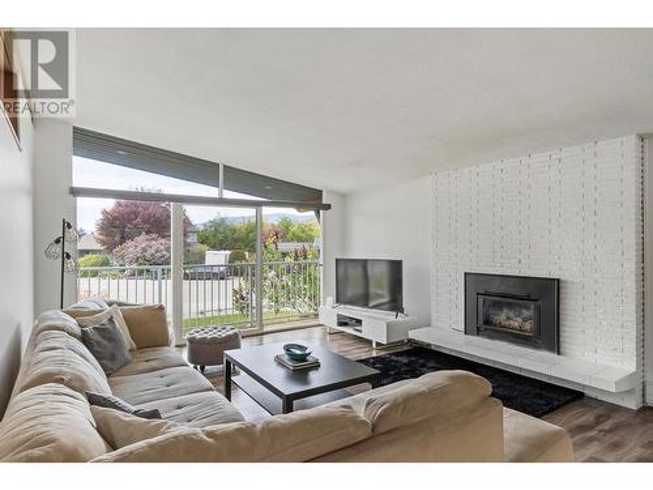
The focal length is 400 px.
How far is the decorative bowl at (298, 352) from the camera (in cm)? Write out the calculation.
Opposite edges: (282, 347), (311, 353)
True size ≈ 21.2 cm
Apparent size = √((311 − 282)² + (353 − 347)²) = 30 px
Distance from the camera = focal length × true size / apparent size = 400 × 21.2 / 30 = 282.7 cm
